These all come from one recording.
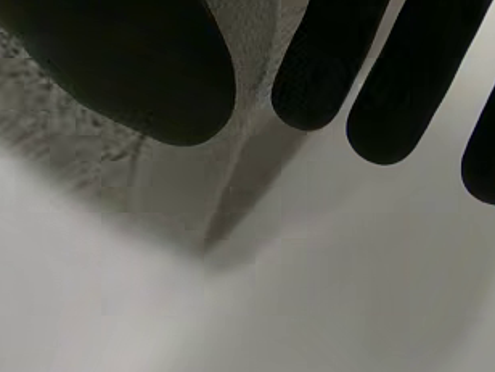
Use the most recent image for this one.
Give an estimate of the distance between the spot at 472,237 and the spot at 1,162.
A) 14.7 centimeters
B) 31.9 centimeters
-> A
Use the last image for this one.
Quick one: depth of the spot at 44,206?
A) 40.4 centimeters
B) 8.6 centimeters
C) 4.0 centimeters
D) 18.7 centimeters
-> D
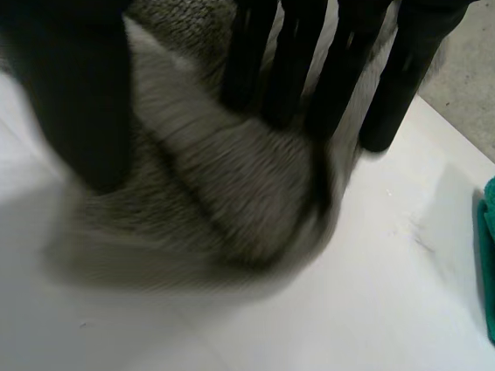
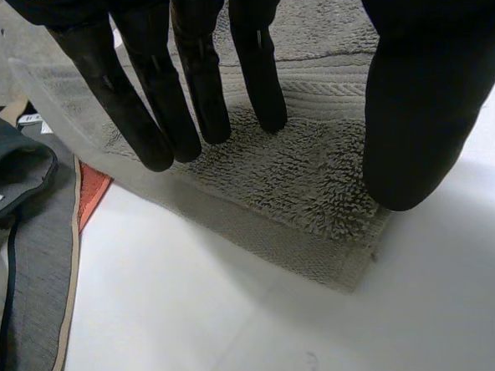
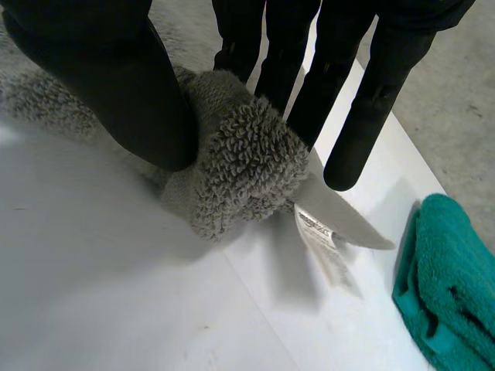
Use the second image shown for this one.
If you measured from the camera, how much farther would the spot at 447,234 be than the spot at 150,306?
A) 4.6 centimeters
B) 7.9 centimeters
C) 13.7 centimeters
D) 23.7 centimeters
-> C
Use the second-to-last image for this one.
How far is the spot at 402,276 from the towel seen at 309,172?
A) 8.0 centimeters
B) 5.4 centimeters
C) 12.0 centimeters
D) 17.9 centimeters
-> B
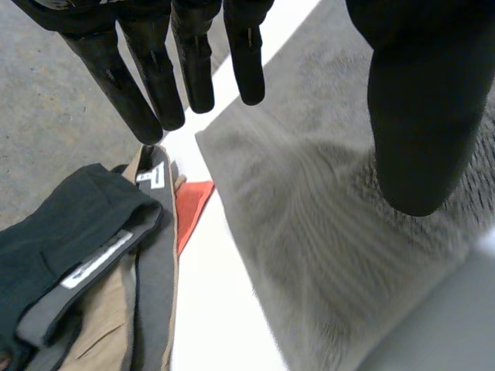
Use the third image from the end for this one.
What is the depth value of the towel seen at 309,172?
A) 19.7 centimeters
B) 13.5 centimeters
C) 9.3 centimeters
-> B
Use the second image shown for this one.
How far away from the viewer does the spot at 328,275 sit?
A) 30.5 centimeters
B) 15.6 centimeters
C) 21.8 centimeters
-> B
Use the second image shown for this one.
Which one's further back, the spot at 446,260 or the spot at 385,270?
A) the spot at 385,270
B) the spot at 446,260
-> B
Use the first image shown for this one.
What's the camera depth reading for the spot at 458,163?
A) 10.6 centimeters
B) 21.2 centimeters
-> B
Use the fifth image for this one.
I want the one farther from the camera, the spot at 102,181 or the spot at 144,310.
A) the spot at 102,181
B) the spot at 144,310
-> A
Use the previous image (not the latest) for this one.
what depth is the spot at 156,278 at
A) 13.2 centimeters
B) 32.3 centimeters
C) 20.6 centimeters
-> A
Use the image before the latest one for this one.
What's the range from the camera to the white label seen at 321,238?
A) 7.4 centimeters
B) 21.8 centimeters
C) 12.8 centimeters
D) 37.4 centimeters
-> B
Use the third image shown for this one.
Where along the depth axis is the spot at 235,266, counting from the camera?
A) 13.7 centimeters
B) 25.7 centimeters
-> A
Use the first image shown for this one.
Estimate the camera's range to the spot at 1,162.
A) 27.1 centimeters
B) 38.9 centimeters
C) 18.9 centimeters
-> C
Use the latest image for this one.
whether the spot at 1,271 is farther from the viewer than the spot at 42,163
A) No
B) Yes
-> A
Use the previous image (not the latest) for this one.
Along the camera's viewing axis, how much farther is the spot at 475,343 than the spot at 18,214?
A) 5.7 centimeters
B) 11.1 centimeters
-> B
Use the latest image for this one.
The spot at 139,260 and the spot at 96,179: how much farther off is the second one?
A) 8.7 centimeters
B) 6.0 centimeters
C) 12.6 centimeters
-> A
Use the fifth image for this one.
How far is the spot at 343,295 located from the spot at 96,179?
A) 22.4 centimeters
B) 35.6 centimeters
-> B
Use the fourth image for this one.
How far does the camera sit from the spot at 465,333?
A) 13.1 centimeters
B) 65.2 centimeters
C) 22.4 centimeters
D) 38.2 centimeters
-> C
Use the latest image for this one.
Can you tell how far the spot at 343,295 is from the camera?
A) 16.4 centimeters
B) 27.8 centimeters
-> A
